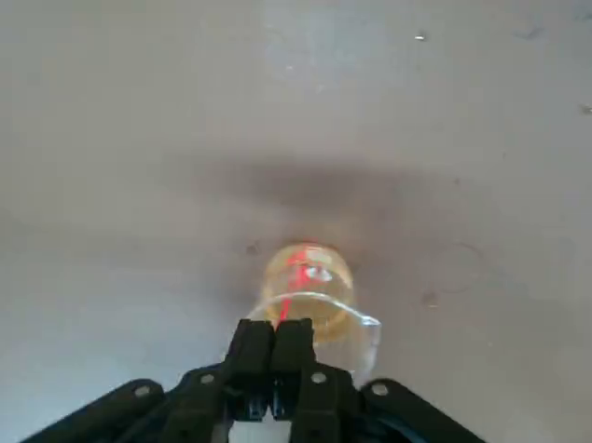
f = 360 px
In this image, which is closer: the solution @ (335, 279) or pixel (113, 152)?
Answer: the solution @ (335, 279)
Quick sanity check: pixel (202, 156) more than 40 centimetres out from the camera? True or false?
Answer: false
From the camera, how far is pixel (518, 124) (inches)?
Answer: 9.8 inches
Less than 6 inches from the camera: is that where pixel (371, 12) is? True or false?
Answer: false
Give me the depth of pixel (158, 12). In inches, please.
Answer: 9.5 inches
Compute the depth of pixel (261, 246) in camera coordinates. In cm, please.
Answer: 28.5 centimetres
